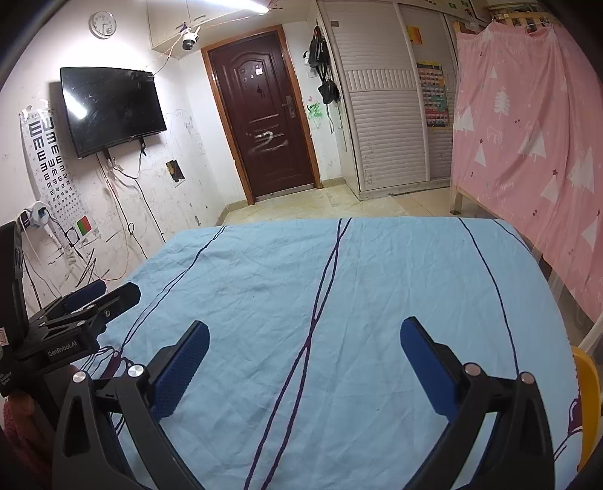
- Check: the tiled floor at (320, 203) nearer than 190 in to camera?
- Yep.
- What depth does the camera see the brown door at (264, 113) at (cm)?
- 216.2 cm.
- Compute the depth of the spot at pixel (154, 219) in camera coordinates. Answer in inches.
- 50.8 in.
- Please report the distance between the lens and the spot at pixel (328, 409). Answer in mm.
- 122 mm.
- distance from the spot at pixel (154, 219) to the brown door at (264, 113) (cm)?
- 168.1 cm.
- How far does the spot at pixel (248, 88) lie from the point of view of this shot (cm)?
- 197.1 cm.
